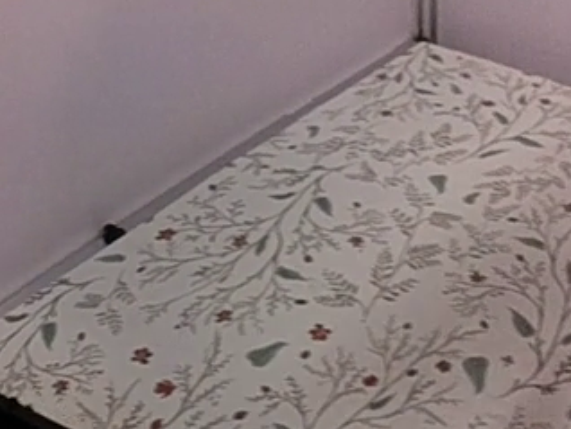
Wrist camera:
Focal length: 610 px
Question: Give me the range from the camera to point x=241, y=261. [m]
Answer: 0.543

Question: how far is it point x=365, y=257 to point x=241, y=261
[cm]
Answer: 11.0

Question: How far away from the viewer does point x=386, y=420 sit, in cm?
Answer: 40.5

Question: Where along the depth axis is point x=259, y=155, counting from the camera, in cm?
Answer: 67.0

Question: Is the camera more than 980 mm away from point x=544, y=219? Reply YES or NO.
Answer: NO

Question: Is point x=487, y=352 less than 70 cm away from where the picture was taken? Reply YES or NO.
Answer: YES

